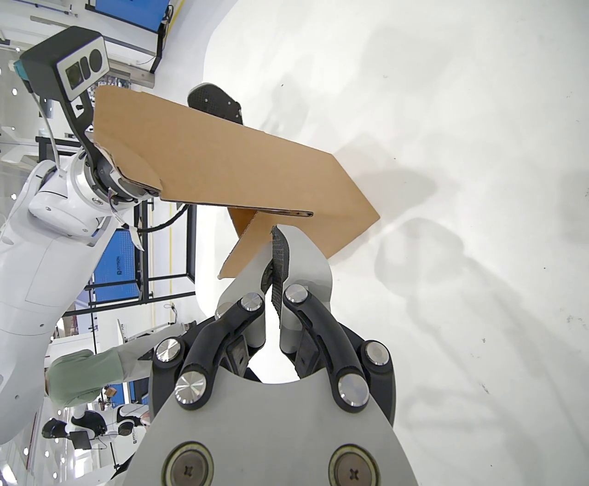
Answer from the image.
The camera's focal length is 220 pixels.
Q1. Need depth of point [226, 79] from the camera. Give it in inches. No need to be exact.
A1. around 15 in

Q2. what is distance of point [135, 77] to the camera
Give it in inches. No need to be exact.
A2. around 143 in

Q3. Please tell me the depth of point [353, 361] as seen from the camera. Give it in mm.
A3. around 63 mm

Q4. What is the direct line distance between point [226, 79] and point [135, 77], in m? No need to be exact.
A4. around 4.75 m

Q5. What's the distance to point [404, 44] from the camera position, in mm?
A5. around 152 mm

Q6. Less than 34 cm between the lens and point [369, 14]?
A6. yes

